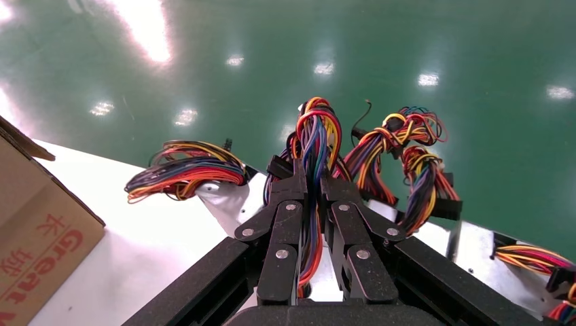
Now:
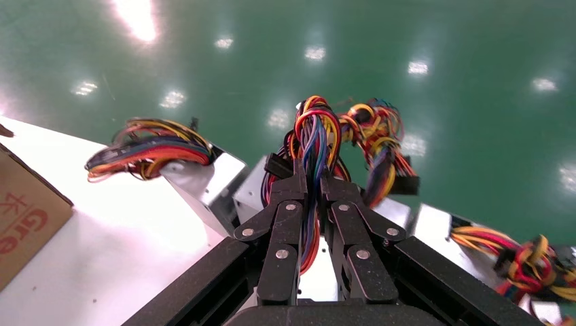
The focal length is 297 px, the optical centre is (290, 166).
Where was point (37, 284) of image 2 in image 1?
[72, 304]
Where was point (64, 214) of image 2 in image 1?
[97, 234]
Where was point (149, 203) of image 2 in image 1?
[178, 222]
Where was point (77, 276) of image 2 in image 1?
[110, 296]
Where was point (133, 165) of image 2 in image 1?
[169, 186]
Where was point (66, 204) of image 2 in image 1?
[99, 224]
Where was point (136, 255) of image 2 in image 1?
[167, 275]
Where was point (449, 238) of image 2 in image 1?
[494, 256]
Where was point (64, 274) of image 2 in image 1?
[97, 294]
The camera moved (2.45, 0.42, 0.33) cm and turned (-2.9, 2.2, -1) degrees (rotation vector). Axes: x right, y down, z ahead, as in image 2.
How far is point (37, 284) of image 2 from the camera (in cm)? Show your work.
Match in image 1: (72, 304)
Lens distortion: small
Without the rotation = (72, 304) rotated by (2.9, -2.2, 1) degrees = (57, 286)
Shift in x = 57 - 37 = 20 px
Pixels from centre = 57 - 290 = -233 px
Depth = (focal length * move right - pixels from centre * move ahead) / shift = (297 * 2.45 - (-233) * 0.33) / 20 = (727.65 - (-76.89)) / 20 = 804.54 / 20 = 40.2 cm
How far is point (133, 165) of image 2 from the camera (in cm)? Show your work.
Match in image 1: (169, 186)
Lens distortion: small
Without the rotation = (169, 186) rotated by (2.9, -2.2, 1) degrees = (156, 169)
Shift in x = 156 - 133 = 23 px
Pixels from centre = 156 - 290 = -134 px
Depth = (focal length * move right - pixels from centre * move ahead) / shift = (297 * 2.45 - (-134) * 0.33) / 23 = (727.65 - (-44.22)) / 23 = 771.87 / 23 = 33.6 cm
